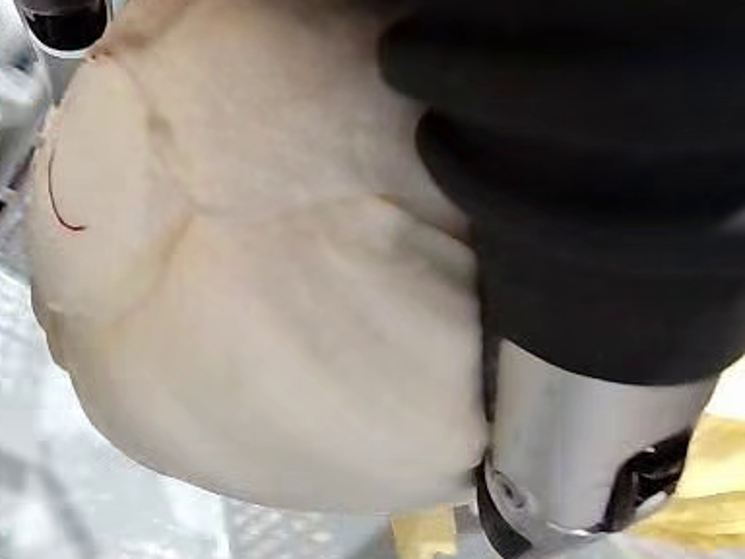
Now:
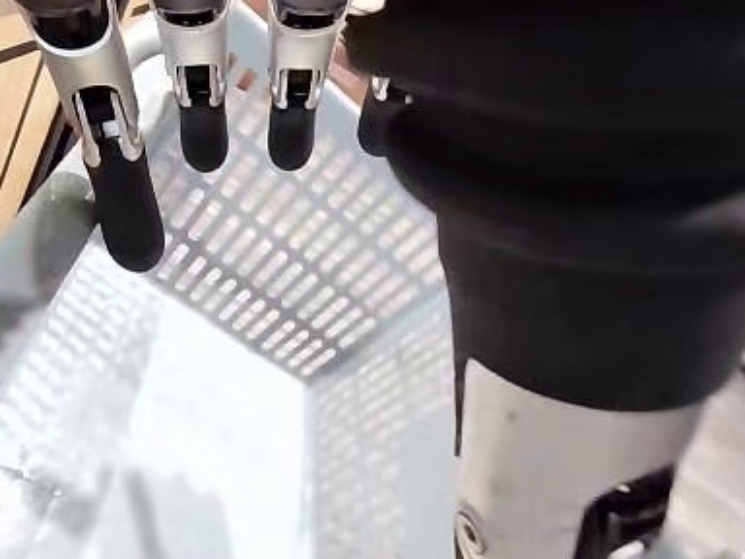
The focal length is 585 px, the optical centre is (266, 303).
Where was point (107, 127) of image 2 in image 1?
moved
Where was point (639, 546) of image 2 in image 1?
moved
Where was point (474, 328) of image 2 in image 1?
on the gripper
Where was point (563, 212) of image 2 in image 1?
on the gripper
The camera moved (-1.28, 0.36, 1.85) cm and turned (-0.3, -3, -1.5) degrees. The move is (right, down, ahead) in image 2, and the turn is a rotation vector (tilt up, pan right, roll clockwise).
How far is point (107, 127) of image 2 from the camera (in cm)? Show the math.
Same point in image 1: it moved, so can't triangulate
Estimated depth ~ 13.2 cm
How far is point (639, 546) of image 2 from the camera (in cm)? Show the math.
Same point in image 1: it moved, so can't triangulate
Estimated depth ~ 8.9 cm
